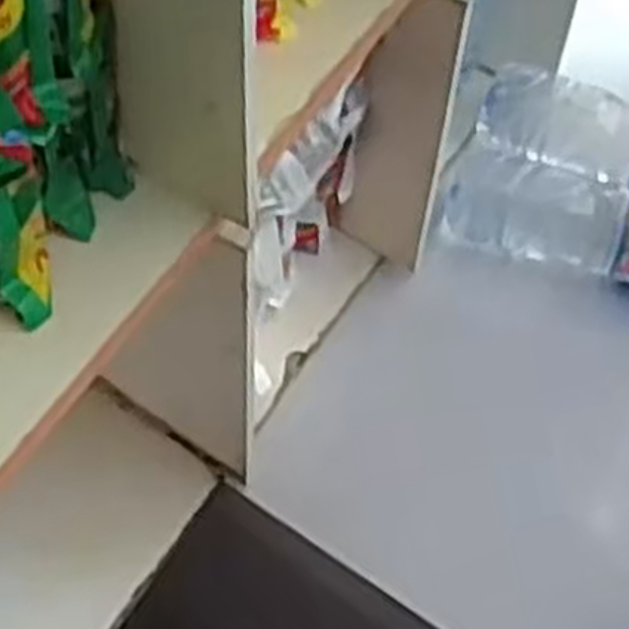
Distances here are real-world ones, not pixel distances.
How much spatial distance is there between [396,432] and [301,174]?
0.254 m

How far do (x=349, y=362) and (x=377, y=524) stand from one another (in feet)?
0.345

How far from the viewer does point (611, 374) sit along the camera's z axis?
2.584 ft

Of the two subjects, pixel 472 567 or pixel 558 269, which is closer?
pixel 472 567

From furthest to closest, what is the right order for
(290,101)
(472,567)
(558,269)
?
1. (558,269)
2. (472,567)
3. (290,101)

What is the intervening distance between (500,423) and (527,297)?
0.096 metres

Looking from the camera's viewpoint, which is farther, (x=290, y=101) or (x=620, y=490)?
(x=620, y=490)

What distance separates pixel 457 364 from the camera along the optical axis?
778 mm

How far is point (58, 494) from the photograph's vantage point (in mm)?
729

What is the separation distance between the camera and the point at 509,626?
2.334 ft

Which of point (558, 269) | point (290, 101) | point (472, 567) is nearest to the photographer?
point (290, 101)

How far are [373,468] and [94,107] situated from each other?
1.207ft

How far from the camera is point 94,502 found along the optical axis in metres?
0.734

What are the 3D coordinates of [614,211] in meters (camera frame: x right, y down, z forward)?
(0.204, -0.071, 0.816)

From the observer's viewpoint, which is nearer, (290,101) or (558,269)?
(290,101)

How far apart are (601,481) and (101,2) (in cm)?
46.2

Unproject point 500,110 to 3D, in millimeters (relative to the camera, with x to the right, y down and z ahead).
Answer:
(136, -150, 862)

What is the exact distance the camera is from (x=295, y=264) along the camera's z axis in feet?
2.659

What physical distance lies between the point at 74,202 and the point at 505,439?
36.4 cm

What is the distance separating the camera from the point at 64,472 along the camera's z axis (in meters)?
0.732

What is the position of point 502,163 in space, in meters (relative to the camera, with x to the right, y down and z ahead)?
(0.129, -0.104, 0.814)

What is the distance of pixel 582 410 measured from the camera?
2.526ft

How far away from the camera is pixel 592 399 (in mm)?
775
